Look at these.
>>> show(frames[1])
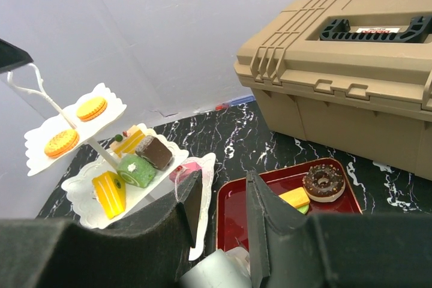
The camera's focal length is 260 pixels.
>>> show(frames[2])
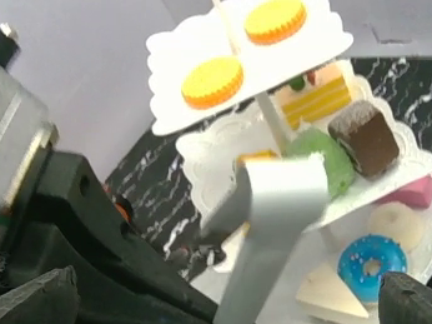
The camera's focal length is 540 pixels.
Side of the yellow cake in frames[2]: right.
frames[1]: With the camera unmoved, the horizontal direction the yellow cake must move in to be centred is right.
